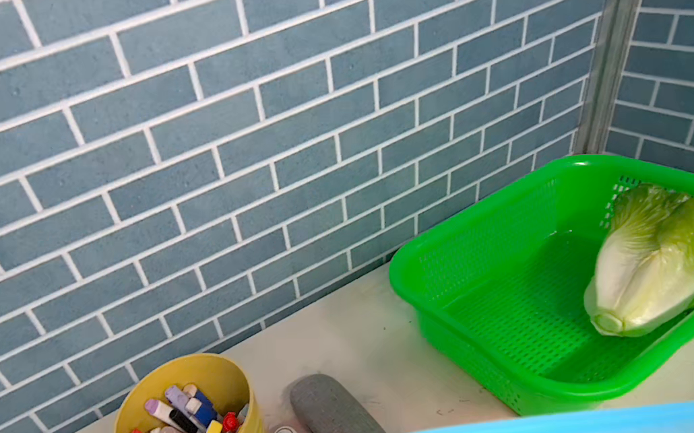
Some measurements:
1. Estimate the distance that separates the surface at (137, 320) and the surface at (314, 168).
Straight line: 28.5 centimeters.
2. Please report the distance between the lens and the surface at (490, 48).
Close to 70.1 centimeters.
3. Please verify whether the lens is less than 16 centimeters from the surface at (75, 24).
no
